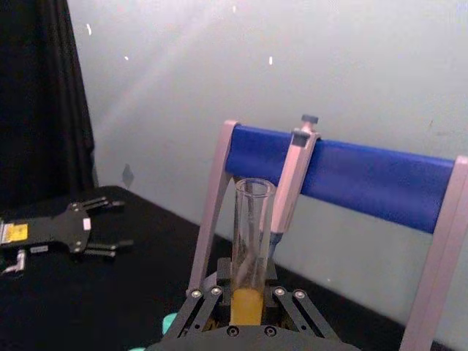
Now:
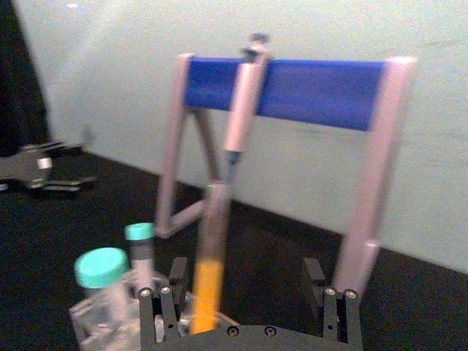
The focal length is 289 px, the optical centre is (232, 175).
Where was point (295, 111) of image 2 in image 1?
[344, 197]
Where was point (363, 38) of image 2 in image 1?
[419, 116]
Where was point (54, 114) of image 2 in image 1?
[99, 151]
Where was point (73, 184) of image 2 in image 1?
[113, 250]
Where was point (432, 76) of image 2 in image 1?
out of view
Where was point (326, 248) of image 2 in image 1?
[370, 332]
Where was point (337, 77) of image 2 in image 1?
[393, 169]
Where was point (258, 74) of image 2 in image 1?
[306, 157]
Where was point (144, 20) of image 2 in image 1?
[191, 77]
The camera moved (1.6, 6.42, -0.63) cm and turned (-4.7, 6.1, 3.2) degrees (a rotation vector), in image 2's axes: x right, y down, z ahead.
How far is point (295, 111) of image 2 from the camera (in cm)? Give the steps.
Match in image 1: (344, 197)
Lens distortion: small
Without the rotation = (344, 197) rotated by (4.7, -6.1, -3.2) degrees = (310, 168)
Disparity in y = 168 − 111 = 57 px
Pixels from centre = 168 − 175 = -7 px
Depth = (focal length × move down − pixels from centre × move ahead) / disparity = (289 × 6.42 − (-7) × (-0.63)) / 57 = (1855.38 − 4.41) / 57 = 1850.97 / 57 = 32.5 cm
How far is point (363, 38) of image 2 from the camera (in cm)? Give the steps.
Match in image 1: (419, 116)
Lens distortion: small
Without the rotation = (419, 116) rotated by (4.7, -6.1, -3.2) degrees = (377, 86)
Disparity in y = 86 − 38 = 48 px
Pixels from centre = 86 − 175 = -89 px
Depth = (focal length × move down − pixels from centre × move ahead) / disparity = (289 × 6.42 − (-89) × (-0.63)) / 48 = (1855.38 − 56.07) / 48 = 1799.31 / 48 = 37.5 cm
